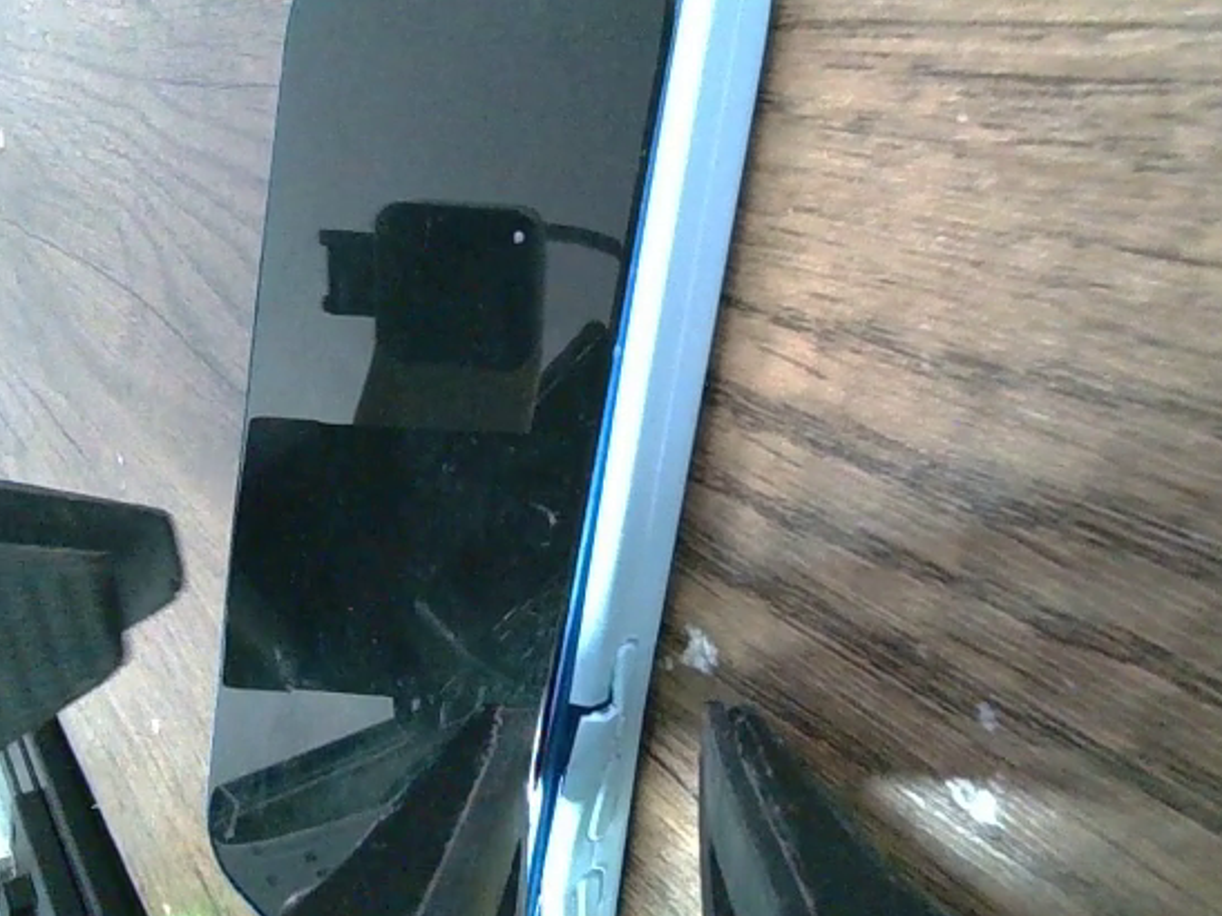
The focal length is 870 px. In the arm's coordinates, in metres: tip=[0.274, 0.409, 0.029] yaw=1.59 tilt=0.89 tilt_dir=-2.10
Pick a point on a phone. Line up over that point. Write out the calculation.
Phone: pixel (521, 88)
Where the gripper would land: (613, 759)
Offset right in the picture ~ -0.009 m
Offset up in the picture ~ 0.073 m
Picture right, in the arm's axes = (cos(yaw), sin(yaw)) = (cos(1.59), sin(1.59)) = (-0.019, 1.000)
Picture up, in the arm's axes = (-sin(yaw), cos(yaw)) = (-1.000, -0.019)
Move = offset right * picture right + offset up * picture up = -0.009 * (-0.019, 1.000) + 0.073 * (-1.000, -0.019) = (-0.073, -0.010) m
Goal = tip + move = (0.274, 0.409) + (-0.073, -0.010) = (0.201, 0.399) m
Distance to move = sqrt((-0.073)**2 + (-0.010)**2) = 0.074 m
Lined up already (within 0.02 m)? 0.074 >= 0.02, so no
